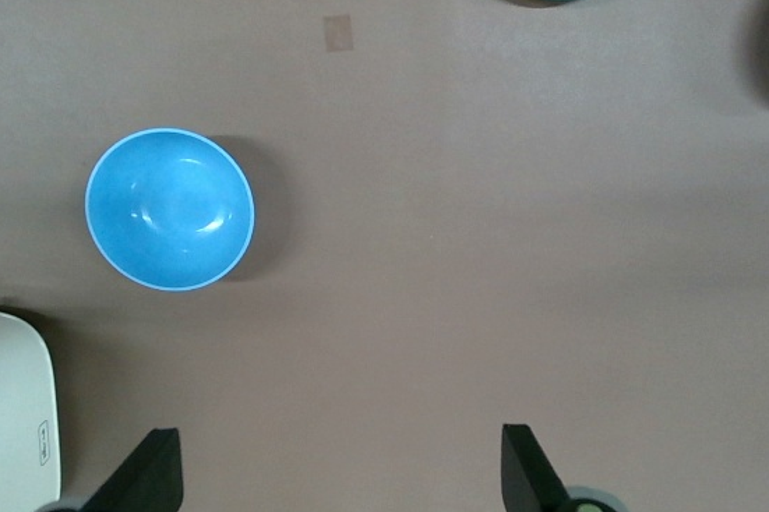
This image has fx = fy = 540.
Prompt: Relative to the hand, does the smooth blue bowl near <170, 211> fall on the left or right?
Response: left

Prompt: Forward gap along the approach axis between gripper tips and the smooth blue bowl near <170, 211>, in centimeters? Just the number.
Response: 32.4

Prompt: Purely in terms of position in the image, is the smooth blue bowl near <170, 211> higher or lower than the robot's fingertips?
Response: higher

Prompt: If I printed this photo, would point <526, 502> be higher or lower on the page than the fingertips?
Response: lower

